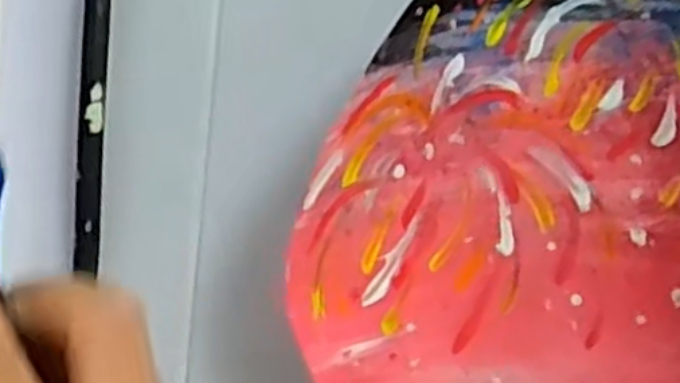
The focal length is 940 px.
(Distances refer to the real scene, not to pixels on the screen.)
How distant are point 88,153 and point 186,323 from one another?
103 millimetres

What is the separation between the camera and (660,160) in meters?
0.456

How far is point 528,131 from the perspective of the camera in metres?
0.460

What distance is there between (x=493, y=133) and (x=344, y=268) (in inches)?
3.83

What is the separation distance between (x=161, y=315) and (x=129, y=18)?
0.158 metres

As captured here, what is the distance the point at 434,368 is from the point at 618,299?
0.317ft

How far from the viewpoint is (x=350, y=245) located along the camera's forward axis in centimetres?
43.9

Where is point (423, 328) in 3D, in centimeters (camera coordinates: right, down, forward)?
(4.1, 6.8, 46.2)

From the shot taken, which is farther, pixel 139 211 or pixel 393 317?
pixel 139 211

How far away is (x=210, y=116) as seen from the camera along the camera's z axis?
0.492 metres

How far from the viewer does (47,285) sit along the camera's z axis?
0.723 feet

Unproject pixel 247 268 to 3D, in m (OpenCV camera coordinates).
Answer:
(-0.049, 0.041, 0.495)

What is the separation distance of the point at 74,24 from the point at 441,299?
23.5 cm

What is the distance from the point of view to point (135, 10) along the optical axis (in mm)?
496

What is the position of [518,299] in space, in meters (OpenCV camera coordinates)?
(0.088, 0.054, 0.468)

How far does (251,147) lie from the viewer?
487 mm

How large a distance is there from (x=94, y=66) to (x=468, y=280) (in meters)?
0.217

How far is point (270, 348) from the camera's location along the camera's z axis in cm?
49.9

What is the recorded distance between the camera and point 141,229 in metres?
0.500

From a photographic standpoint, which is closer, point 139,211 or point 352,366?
point 352,366
